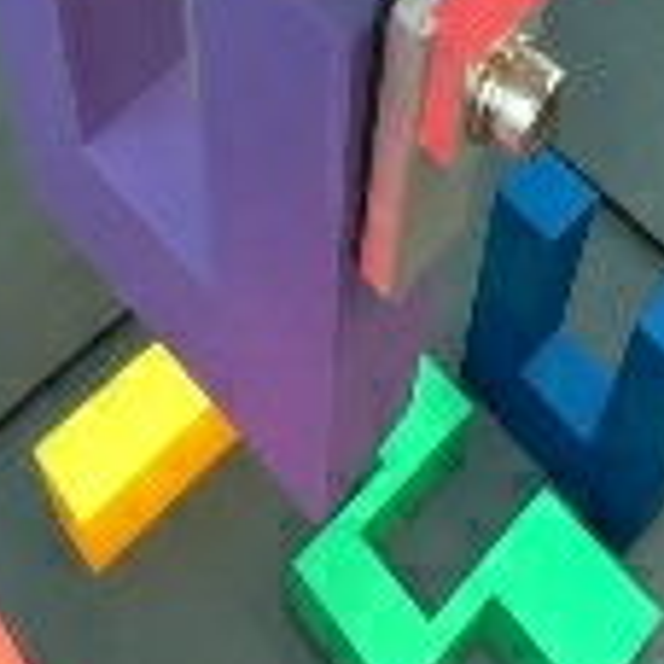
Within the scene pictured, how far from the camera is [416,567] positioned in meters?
0.410

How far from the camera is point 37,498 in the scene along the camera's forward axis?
1.371ft

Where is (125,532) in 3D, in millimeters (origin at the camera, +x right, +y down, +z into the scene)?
(-92, 67, 401)

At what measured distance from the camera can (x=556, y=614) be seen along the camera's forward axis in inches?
14.56

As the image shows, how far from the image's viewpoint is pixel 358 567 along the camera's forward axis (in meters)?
0.375

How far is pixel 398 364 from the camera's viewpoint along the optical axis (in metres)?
0.198

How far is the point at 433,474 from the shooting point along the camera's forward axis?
0.419 meters

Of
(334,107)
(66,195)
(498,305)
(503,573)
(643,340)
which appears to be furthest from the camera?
(498,305)

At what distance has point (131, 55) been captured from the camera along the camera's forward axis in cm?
20.9

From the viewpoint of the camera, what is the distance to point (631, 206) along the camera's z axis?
1.655 ft

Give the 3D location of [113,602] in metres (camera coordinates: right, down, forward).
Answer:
(-0.096, 0.089, 0.395)

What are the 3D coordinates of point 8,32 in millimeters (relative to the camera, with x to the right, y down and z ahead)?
(-76, -53, 208)

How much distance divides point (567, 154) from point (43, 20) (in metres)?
0.386

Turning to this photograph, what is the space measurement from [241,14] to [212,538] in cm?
29.8

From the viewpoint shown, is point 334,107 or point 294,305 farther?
point 294,305

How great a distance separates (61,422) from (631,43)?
0.334 meters

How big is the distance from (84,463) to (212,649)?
8.1 cm

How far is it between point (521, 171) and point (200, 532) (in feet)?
0.603

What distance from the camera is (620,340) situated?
47.4cm

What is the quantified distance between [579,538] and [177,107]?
24.3cm

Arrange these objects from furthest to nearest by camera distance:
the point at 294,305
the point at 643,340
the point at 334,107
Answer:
the point at 643,340, the point at 294,305, the point at 334,107

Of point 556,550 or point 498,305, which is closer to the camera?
point 556,550

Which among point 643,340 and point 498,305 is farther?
point 498,305
